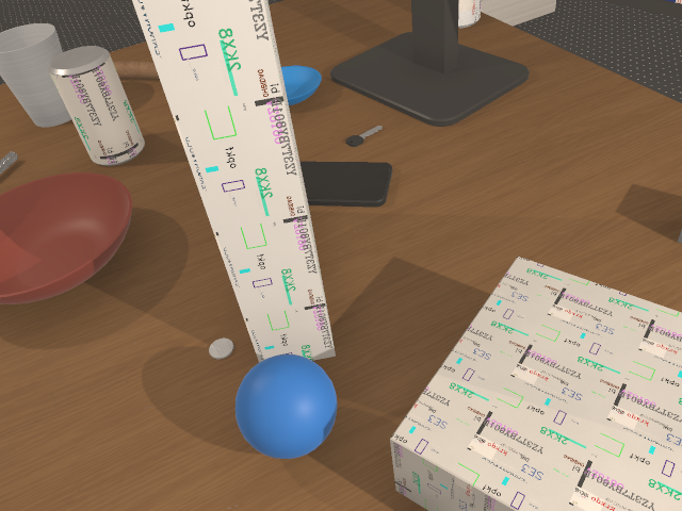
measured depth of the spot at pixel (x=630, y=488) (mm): 292
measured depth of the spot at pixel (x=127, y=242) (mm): 590
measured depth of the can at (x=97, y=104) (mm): 646
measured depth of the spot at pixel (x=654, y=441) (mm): 308
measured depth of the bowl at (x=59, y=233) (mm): 606
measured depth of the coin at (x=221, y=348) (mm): 471
